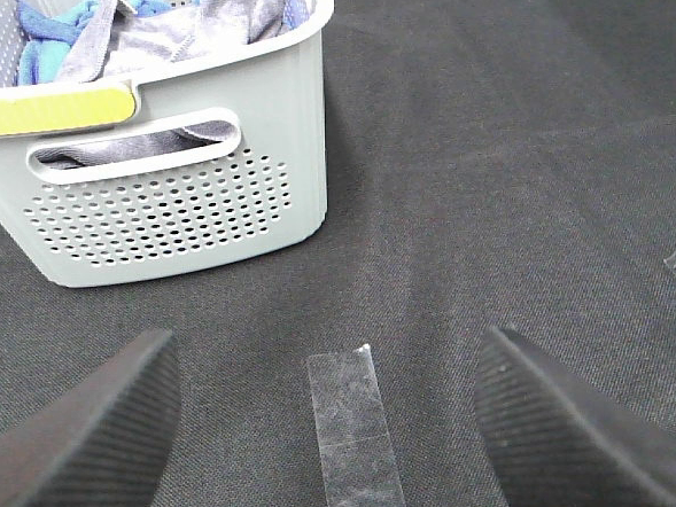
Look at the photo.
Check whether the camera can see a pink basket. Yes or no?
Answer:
no
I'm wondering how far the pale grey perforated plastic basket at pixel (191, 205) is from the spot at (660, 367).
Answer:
approximately 0.325 m
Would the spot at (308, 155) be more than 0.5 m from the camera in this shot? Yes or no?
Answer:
no
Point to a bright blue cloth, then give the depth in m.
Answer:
(44, 28), 0.501 m
